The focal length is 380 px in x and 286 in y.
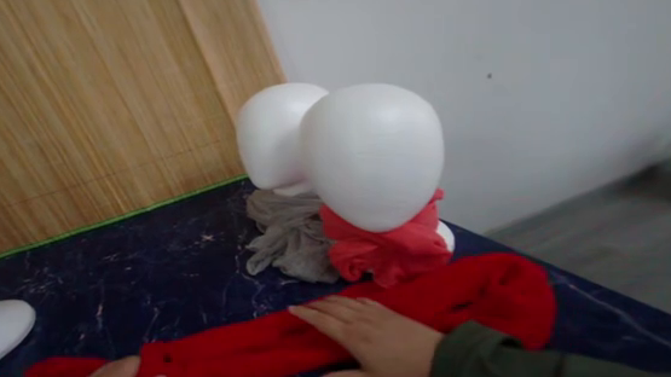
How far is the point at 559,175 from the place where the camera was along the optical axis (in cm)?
218.1

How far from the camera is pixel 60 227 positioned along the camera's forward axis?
698mm

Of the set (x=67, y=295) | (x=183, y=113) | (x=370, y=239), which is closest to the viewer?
(x=370, y=239)

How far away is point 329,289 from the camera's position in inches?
19.29

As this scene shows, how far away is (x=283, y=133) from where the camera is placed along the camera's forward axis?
1.892 ft

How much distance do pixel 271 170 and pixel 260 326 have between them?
0.284 m

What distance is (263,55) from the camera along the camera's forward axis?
31.31 inches

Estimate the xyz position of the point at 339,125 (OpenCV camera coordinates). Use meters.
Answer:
(0.002, -0.089, 0.417)

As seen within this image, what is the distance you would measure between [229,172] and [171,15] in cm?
45.1

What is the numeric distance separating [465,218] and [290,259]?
5.952ft

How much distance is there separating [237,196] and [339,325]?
19.34 inches

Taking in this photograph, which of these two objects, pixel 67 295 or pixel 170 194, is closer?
pixel 67 295

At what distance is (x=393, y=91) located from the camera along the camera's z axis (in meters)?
0.415

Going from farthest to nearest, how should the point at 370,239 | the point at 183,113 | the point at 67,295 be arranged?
the point at 183,113, the point at 67,295, the point at 370,239

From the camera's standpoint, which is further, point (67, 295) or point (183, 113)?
point (183, 113)

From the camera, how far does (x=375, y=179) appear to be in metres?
0.430

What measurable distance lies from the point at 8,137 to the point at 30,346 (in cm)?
48.1

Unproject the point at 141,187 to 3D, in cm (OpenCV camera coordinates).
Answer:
(-41.4, 0.2, 75.4)

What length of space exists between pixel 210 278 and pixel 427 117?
397 millimetres

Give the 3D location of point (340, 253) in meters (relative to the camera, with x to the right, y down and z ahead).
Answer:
(0.003, 0.099, 0.472)

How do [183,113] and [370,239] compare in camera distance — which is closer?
[370,239]

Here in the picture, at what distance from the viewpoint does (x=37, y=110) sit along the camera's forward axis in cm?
58.5

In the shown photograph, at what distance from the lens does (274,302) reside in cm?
47.9
